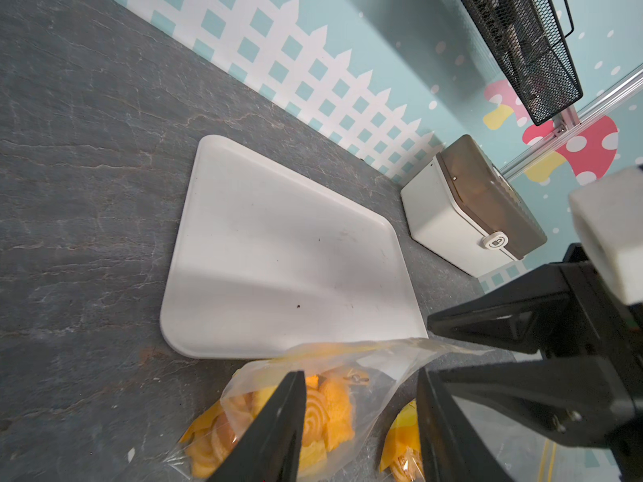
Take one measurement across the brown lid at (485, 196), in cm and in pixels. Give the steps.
Real size ≈ 33.2 cm
Endpoints: (445, 148), (530, 251)
Apparent size = sqrt((530 - 445)^2 + (251 - 148)^2) = 134 px
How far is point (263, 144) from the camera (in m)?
0.439
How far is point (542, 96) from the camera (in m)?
0.498
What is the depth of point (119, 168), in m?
0.262
